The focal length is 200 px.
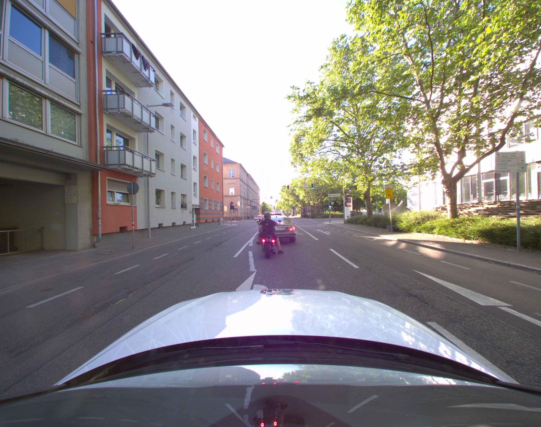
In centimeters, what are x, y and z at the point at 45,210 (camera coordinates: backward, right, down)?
(-907, -1027, -7)

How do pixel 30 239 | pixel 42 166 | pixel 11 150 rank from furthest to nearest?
pixel 30 239
pixel 42 166
pixel 11 150

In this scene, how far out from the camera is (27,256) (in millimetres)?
7584

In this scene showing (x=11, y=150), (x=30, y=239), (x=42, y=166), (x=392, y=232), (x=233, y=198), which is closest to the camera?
(x=11, y=150)

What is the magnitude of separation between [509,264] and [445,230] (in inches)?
200

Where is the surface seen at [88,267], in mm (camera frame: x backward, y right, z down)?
(-6598, -6063, 1787)

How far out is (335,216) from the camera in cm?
5126

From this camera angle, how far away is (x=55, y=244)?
29.8 ft

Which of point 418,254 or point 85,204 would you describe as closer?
point 418,254

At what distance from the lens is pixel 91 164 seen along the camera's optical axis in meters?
8.46

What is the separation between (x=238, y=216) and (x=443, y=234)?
41725 mm

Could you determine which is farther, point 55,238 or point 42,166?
point 55,238

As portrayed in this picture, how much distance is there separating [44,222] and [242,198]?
42895 millimetres

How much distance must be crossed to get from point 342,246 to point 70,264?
1020 cm

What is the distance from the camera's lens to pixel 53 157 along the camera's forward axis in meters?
7.09

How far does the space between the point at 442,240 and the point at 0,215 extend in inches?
811

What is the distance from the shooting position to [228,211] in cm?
4875

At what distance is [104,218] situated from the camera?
994cm

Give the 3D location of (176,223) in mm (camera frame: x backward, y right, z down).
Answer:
(-17028, -8229, 898)

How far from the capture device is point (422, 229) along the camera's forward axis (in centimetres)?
1213

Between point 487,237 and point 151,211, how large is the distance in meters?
18.1

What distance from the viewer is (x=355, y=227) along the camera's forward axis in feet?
63.7

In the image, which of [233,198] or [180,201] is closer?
[180,201]
